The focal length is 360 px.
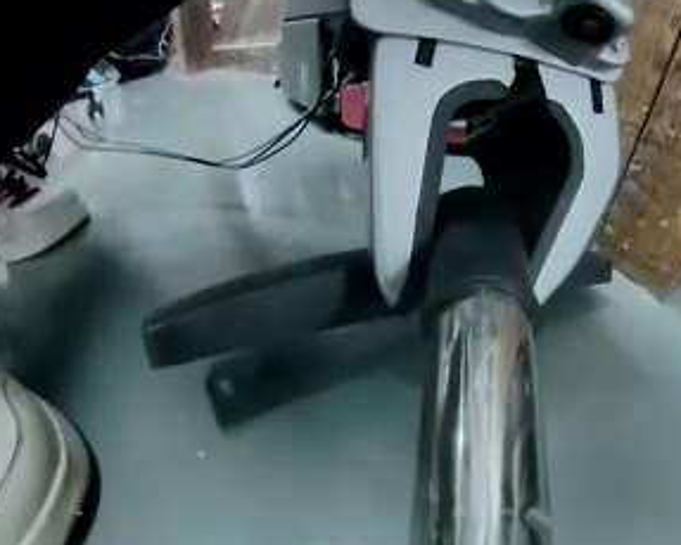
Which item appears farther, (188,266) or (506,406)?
(188,266)

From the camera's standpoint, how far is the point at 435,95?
12.7 centimetres

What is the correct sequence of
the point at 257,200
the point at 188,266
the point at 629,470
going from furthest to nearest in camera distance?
the point at 257,200
the point at 188,266
the point at 629,470

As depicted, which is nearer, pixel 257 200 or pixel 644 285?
pixel 644 285

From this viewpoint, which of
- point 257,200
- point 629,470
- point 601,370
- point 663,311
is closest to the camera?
point 629,470

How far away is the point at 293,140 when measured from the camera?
0.54 meters

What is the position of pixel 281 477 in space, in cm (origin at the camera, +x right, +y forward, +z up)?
(-3.3, 15.2, -8.9)

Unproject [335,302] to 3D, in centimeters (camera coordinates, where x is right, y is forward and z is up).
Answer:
(-0.2, 15.3, -1.2)

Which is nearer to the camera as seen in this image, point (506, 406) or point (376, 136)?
point (506, 406)

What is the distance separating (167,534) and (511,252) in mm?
189

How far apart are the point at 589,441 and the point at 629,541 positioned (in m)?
0.06

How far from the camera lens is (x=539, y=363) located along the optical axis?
18.1cm

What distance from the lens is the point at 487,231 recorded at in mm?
134

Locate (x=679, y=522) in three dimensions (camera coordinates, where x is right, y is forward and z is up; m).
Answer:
(0.155, 0.087, -0.110)

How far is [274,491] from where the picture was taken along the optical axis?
147 millimetres

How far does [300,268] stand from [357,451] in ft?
0.28

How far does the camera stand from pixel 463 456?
0.08m

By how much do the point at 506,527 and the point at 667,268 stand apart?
0.26m

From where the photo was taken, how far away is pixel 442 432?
3.44 inches

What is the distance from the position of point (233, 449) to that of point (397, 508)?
86 millimetres

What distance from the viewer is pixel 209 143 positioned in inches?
23.28

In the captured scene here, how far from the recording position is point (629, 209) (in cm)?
22.5

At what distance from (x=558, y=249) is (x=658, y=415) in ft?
0.41
